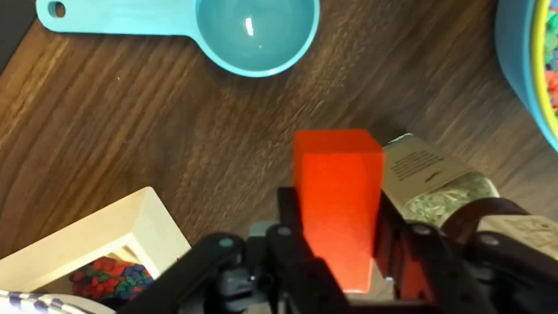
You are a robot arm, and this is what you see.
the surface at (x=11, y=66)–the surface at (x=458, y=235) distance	23.6 cm.
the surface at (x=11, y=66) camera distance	21.1 cm.
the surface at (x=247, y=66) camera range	19.7 cm.
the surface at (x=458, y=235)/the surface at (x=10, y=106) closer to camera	The surface at (x=458, y=235).
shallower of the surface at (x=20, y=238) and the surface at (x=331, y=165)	The surface at (x=331, y=165).
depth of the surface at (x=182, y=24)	19.1 cm.
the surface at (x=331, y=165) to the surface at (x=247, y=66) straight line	7.8 cm.
